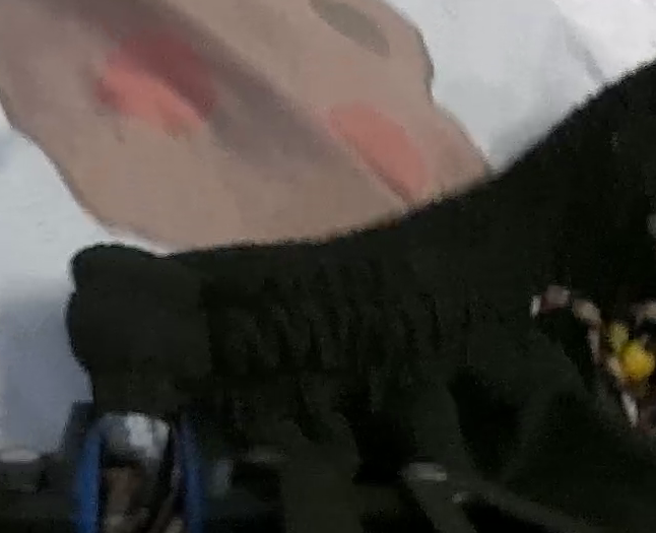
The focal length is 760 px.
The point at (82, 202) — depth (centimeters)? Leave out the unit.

19.7

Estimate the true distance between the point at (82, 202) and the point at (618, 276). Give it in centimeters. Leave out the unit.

17.3

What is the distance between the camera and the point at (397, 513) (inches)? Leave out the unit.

3.4

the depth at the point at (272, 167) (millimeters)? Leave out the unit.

224

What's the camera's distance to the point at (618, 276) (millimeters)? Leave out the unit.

241

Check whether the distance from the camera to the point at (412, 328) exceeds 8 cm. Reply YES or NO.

YES.

